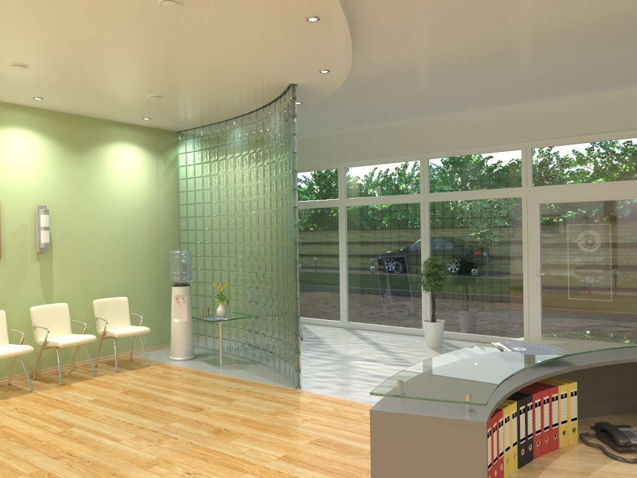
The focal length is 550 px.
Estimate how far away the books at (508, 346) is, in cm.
267.6
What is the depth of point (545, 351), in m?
2.566
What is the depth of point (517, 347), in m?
2.667
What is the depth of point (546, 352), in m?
2.584
